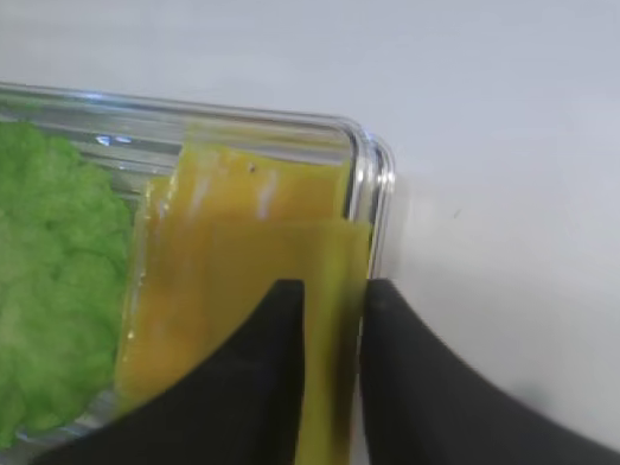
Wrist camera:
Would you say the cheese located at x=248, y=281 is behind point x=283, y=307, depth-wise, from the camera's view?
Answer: Yes
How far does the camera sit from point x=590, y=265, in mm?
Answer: About 178 millimetres
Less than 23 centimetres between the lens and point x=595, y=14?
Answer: Yes
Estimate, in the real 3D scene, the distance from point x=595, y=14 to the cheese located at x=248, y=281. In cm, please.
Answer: About 13.7 centimetres
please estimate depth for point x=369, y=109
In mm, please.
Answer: About 205 millimetres
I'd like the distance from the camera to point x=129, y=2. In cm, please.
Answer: About 24.4 centimetres
